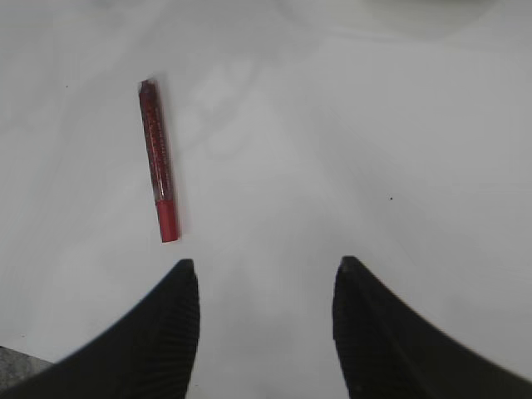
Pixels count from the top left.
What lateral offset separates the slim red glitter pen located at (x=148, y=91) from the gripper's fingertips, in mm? Probably 87 millimetres left.
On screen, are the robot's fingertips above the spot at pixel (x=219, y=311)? Yes.
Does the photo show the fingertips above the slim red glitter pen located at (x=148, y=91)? No.
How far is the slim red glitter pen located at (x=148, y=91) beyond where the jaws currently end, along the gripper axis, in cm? Around 22.6 centimetres forward.
